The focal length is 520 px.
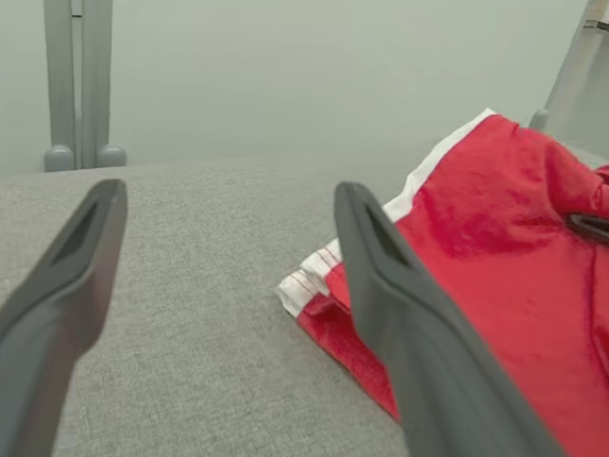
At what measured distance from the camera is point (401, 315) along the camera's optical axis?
8.6 centimetres

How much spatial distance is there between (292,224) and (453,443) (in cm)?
29.3

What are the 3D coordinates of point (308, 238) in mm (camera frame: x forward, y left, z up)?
(350, -2, -6)

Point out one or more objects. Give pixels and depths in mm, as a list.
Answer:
- garment (523, 272): 288 mm

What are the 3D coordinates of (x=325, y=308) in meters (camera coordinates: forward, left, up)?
(0.274, -0.010, -0.040)

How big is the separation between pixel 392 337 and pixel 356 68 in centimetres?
81.5

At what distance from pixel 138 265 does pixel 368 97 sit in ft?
2.25

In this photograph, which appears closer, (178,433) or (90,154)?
(178,433)

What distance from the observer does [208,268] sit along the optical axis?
303mm

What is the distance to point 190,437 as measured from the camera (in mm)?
214

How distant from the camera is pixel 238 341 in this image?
0.26m

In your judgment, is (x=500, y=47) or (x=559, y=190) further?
(x=500, y=47)

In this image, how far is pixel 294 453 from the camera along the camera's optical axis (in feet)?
0.72

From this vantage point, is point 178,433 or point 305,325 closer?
point 178,433

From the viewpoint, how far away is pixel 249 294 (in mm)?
289

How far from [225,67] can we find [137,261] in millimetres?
496

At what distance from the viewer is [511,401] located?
2.90 inches

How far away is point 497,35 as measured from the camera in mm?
982
